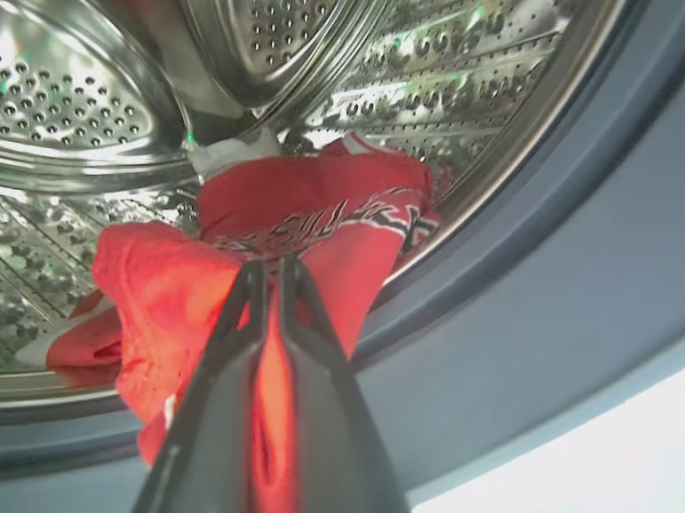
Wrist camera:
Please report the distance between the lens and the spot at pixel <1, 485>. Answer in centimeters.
Looks like 14 centimeters.

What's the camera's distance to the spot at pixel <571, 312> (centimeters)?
Estimated at 17 centimeters.

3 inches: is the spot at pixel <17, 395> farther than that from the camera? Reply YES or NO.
YES

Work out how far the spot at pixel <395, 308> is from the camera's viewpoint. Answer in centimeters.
The spot at pixel <395, 308> sits about 22 centimeters away.

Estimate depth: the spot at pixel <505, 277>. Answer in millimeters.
I'd say 192 millimeters.

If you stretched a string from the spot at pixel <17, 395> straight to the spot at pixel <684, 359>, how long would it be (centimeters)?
~24 centimeters

